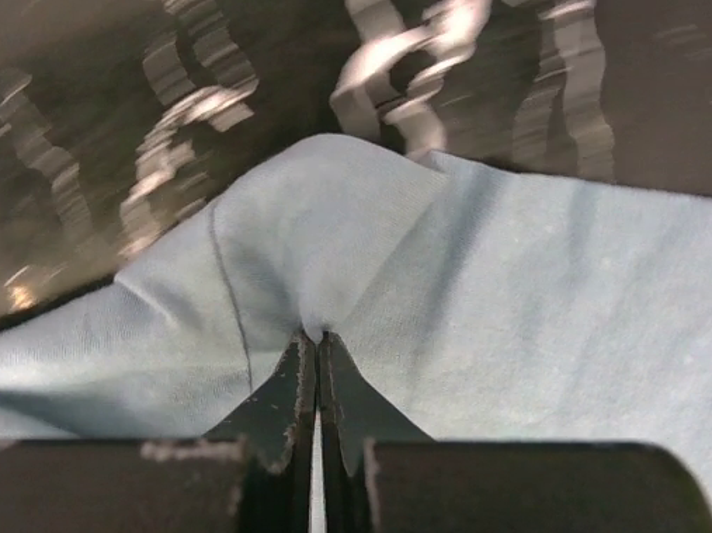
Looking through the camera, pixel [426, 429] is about 15.6 centimetres away.
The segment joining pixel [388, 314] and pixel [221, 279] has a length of 4.4 centimetres.
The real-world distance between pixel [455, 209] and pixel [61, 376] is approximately 10.9 centimetres.
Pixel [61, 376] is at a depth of 13.7 centimetres.
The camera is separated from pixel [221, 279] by 13.8 centimetres.
